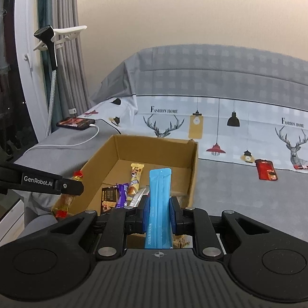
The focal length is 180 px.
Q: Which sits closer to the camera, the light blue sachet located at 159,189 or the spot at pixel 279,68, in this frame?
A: The light blue sachet located at 159,189.
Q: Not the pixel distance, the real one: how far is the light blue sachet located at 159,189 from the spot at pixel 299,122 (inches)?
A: 32.1 inches.
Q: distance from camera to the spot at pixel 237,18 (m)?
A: 0.634 metres.
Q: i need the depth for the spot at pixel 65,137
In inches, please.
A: 20.9 inches.
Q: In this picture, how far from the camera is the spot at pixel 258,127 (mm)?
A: 672 millimetres.
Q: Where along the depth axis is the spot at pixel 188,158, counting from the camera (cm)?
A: 55.8 centimetres.
